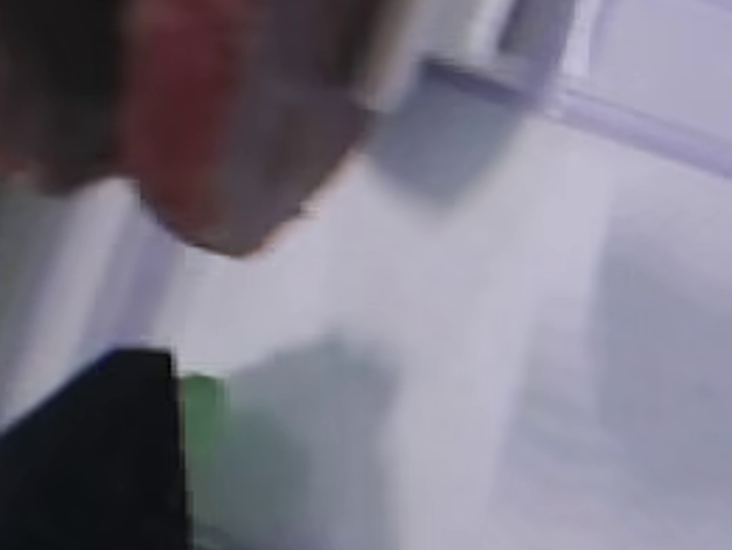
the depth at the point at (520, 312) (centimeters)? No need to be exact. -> 24 cm
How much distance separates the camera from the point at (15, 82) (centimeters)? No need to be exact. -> 17 cm
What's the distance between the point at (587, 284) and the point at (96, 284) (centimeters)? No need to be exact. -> 9 cm
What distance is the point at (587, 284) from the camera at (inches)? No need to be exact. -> 9 in
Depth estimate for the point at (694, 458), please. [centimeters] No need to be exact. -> 24 cm
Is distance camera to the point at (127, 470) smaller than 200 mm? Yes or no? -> Yes
